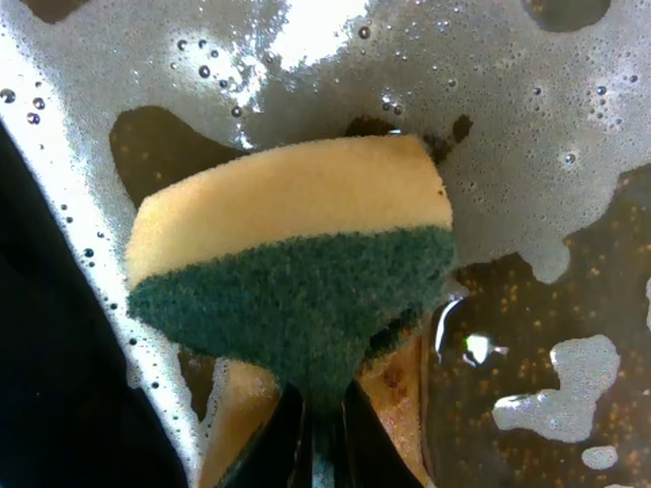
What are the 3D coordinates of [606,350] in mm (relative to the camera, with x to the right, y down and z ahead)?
(67, 25, 104)

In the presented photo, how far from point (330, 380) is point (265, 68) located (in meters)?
0.063

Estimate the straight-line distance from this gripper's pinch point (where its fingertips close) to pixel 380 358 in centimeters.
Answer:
1.6

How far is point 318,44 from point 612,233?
74 mm

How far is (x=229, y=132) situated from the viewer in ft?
0.303

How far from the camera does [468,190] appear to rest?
0.094 meters

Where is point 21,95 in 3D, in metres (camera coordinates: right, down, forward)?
(-0.063, -0.031, 0.090)

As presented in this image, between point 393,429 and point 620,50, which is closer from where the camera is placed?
point 620,50

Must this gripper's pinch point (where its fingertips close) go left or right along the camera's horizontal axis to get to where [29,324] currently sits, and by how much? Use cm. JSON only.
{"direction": "left", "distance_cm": 6.4}

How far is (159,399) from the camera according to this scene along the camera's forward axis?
11.2 cm

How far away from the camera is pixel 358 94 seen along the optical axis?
89mm

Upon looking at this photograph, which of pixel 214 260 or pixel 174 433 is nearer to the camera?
pixel 214 260

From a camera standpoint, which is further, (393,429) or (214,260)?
(393,429)

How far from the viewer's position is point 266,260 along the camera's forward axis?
8.1 centimetres

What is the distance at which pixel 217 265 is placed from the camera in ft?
0.270

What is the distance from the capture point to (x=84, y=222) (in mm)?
99

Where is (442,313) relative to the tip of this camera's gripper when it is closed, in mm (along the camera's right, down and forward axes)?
(29, -18, 9)

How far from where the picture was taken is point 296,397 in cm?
8.2

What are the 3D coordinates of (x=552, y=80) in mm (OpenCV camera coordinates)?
(45, -33, 87)

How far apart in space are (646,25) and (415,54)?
4.4cm

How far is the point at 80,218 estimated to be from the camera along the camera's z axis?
0.324ft

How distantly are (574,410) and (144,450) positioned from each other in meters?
0.109

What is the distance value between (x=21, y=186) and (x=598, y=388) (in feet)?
0.468

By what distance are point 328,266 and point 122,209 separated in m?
0.051
